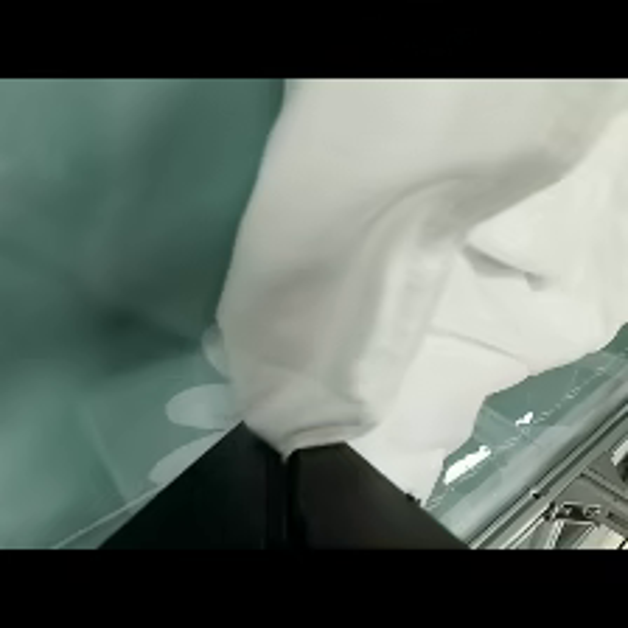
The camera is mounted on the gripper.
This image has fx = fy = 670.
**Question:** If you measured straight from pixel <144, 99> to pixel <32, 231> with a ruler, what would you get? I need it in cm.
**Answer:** 3.2

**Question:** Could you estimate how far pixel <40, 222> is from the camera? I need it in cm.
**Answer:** 12.3

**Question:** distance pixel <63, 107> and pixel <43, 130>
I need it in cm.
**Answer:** 0.5

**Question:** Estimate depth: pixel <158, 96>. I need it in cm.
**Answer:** 12.7

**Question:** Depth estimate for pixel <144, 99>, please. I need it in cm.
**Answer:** 12.5

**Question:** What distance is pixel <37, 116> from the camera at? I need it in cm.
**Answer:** 11.4

